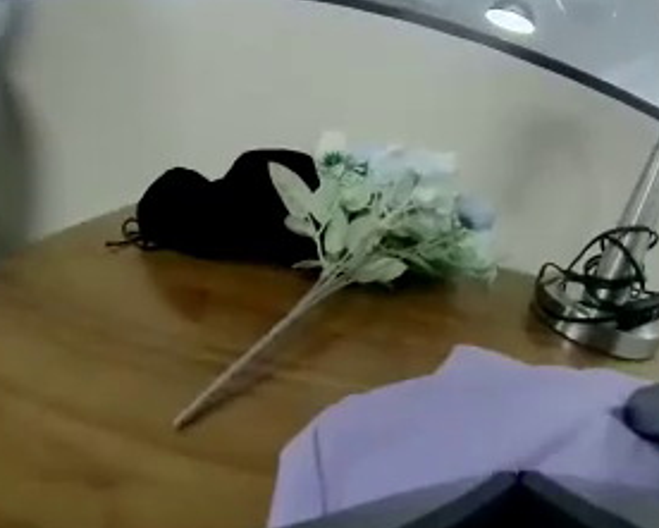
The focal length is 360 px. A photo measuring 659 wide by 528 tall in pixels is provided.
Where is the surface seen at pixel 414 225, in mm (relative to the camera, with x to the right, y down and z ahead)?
(68, -33, 300)

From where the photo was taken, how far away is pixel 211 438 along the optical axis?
0.524ft

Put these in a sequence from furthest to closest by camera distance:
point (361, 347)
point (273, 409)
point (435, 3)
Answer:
point (435, 3) > point (361, 347) > point (273, 409)

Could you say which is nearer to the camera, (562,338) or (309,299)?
(309,299)

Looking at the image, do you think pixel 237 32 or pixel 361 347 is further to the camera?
pixel 237 32

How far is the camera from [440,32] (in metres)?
0.37

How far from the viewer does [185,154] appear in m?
0.50

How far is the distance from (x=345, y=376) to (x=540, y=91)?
0.38 m

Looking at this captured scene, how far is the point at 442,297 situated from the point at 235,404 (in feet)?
0.67

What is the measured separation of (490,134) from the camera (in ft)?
1.26

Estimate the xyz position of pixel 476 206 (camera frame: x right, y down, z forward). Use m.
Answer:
(0.128, -0.055, 0.309)

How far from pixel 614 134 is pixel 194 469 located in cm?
49.6

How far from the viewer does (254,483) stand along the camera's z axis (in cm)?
13.9

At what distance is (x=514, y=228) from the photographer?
0.40 meters

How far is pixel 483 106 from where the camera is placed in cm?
37.8

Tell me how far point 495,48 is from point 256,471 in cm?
44.6

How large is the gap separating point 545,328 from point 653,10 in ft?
11.85

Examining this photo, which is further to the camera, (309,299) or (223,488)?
(309,299)

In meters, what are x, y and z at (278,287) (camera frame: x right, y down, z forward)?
(-0.039, 0.018, 0.298)

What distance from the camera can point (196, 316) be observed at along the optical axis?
250 millimetres

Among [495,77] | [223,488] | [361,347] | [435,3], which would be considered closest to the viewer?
[223,488]

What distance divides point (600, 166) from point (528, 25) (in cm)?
371.1

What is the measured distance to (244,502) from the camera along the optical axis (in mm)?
131
